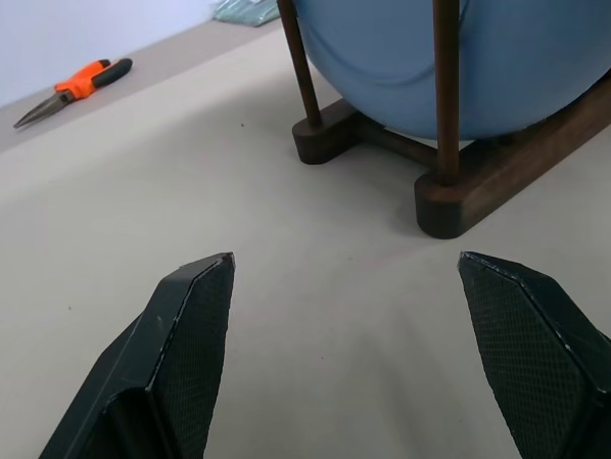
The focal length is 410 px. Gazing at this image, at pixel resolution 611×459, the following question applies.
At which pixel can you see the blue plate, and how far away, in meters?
(494, 56), 0.131 meters

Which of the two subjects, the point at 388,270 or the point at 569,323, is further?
the point at 388,270

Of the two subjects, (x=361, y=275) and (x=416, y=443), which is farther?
(x=361, y=275)

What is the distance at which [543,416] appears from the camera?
6.7cm

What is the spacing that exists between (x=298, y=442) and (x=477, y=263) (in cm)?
6.9

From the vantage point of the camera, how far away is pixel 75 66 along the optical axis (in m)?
0.55

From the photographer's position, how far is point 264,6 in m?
0.54

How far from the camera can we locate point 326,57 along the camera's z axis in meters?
0.19

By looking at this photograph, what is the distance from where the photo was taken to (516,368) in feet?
0.25

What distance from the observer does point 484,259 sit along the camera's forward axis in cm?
9.1

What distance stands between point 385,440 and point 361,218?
0.10 metres

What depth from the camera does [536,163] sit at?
0.18 metres

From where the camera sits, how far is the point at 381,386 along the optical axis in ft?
0.40

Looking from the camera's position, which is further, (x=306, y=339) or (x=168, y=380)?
(x=306, y=339)

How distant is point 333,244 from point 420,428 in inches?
3.38

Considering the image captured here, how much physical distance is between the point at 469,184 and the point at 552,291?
0.319ft

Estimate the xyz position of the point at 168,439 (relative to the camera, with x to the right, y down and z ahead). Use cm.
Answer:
(-2.1, 3.2, 6.2)

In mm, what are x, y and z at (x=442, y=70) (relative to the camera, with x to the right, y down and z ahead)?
(45, -52, 132)
